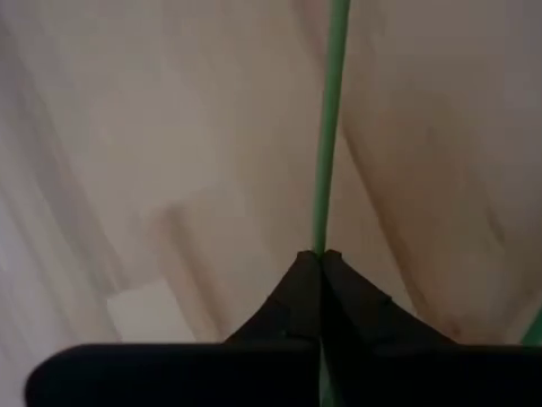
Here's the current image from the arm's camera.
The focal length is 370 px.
camera-to-spot at pixel 539,191 distance: 0.099 m.
the spot at pixel 497,179–the spot at pixel 122,248 distance: 0.147 m.
camera proximity the spot at pixel 122,248 vs the spot at pixel 339,199: The spot at pixel 339,199.
the spot at pixel 111,312 to the spot at pixel 338,247 depth separation: 0.051 m.
the spot at pixel 515,53 distance to camera: 0.094 m.
the spot at pixel 497,179 camera depth: 0.102 m.
